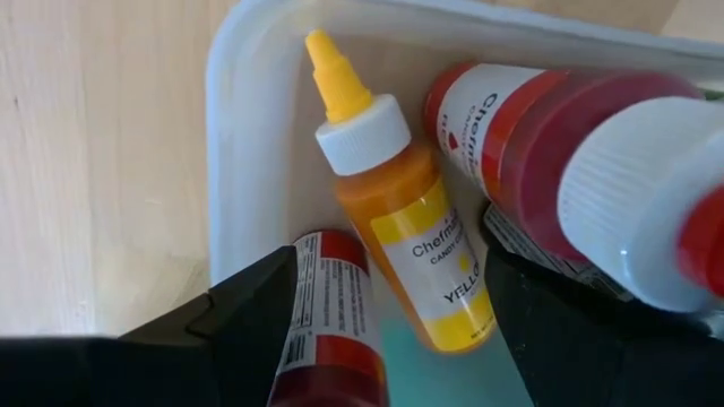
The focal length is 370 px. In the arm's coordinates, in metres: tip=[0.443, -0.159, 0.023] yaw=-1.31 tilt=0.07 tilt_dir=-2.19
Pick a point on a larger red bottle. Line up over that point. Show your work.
Larger red bottle: pixel (543, 113)
Where the gripper would land: (396, 263)
Gap right in the picture ≈ 0.022 m
Gap up in the picture ≈ 0.049 m
Picture right, in the arm's axes = (cos(yaw), sin(yaw)) = (cos(-1.31), sin(-1.31)) = (0.258, -0.966)
Picture up, in the arm's axes = (-sin(yaw), cos(yaw)) = (0.966, 0.258)
Move = gap right × picture right + gap up × picture up = 0.022 × (0.258, -0.966) + 0.049 × (0.966, 0.258) = (0.053, -0.009) m
Target = tip + move = (0.443, -0.159) + (0.053, -0.009) = (0.496, -0.168) m
Length of the move = √(0.053² + (-0.009)²) = 0.054 m
Lined up before the move (within 0.02 m)? 0.054 ≥ 0.02, so no
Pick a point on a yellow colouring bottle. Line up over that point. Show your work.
Yellow colouring bottle: pixel (413, 231)
Where the gripper would land: (396, 263)
Gap right in the picture ≈ 0.005 m
Gap up in the picture ≈ 0.011 m
Picture right, in the arm's axes = (cos(yaw), sin(yaw)) = (cos(-1.31), sin(-1.31)) = (0.258, -0.966)
Picture up, in the arm's axes = (-sin(yaw), cos(yaw)) = (0.966, 0.258)
Move = gap right × picture right + gap up × picture up = 0.005 × (0.258, -0.966) + 0.011 × (0.966, 0.258) = (0.012, -0.002) m
Target = tip + move = (0.443, -0.159) + (0.012, -0.002) = (0.455, -0.161) m
Length of the move = √(0.012² + (-0.002)²) = 0.012 m
Lined up before the move (within 0.02 m)? 0.012 < 0.02, so yes
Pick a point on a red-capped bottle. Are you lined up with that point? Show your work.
Red-capped bottle: pixel (328, 305)
Where the gripper would land: (396, 263)
Gap right in the picture ≈ -0.020 m
Gap up in the picture ≈ -0.010 m
Picture right, in the arm's axes = (cos(yaw), sin(yaw)) = (cos(-1.31), sin(-1.31)) = (0.258, -0.966)
Picture up, in the arm's axes = (-sin(yaw), cos(yaw)) = (0.966, 0.258)
Move = gap right × picture right + gap up × picture up = -0.020 × (0.258, -0.966) + (-0.010) × (0.966, 0.258) = (-0.015, 0.017) m
Target = tip + move = (0.443, -0.159) + (-0.015, 0.017) = (0.428, -0.142) m
Length of the move = √((-0.015)² + 0.017²) = 0.023 m
Lined up (within 0.02 m)? 0.023 ≥ 0.02, so no
